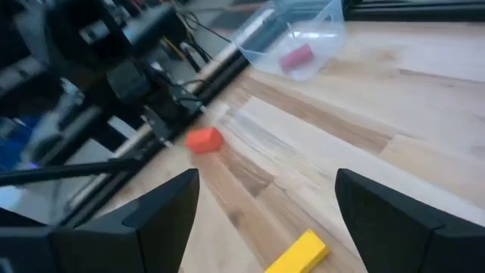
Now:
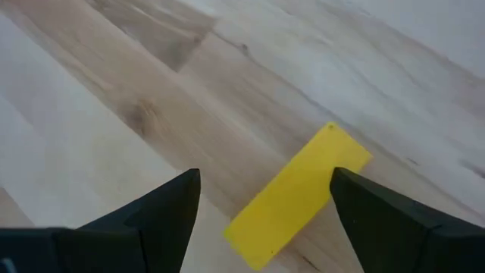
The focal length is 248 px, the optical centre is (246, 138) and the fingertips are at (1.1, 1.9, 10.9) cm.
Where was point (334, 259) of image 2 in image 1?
out of view
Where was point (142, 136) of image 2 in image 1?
[235, 226]
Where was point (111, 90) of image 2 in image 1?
[226, 204]
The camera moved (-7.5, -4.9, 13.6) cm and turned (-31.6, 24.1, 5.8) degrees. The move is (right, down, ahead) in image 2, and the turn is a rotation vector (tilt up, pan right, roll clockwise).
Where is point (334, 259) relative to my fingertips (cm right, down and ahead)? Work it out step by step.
Same point in image 1: out of view, so can't triangulate
Depth ≈ 10.7 cm
Right of the camera = (x - centre x) · depth / focal length = (334 - 246) · 10.7 / 248 = 3.8 cm
Down from the camera = (y - centre y) · depth / focal length = (259 - 138) · 10.7 / 248 = 5.2 cm
Offset = (right, down, depth) - fingertips = (3.8, 5.2, 10.7) - (1.1, 1.9, 10.9) = (2.7, 3.3, -0.2) cm
Would the fingertips close on that exact spot? no
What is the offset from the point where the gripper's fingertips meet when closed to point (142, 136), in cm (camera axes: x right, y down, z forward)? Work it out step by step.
Same point in image 1: (235, 226)
Lens distortion: small
With the camera's turn undone = (235, 226) rotated by (31.6, -24.1, -5.8) degrees = (125, 91)
Parallax in y = 91 - 136 = -45 px
Pixels from centre = 91 - 138 = -47 px
Depth = (focal length · move down - pixels from centre · move ahead) / parallax = (248 · (-4.9) - (-47) · 13.6) / (-45) = (-1215.2 - (-639.2)) / (-45) = -576 / (-45) = 12.8 cm
Right of the camera = (x - centre x) · depth / focal length = (142 - 246) · 12.8 / 248 = -5.4 cm
Down from the camera = (y - centre y) · depth / focal length = (136 - 138) · 12.8 / 248 = -0.1 cm
Offset = (right, down, depth) - fingertips = (-5.4, -0.1, 12.8) - (1.1, 1.9, 10.9) = (-6.5, -2.0, 1.9) cm
Would the fingertips close on that exact spot? no
